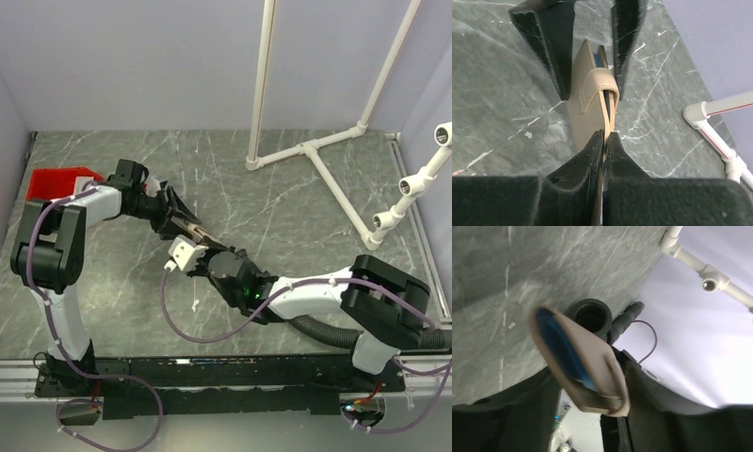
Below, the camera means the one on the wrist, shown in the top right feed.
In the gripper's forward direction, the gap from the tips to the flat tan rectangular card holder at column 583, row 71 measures 64 millimetres.
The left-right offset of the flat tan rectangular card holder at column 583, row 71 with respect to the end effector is 21 millimetres left.
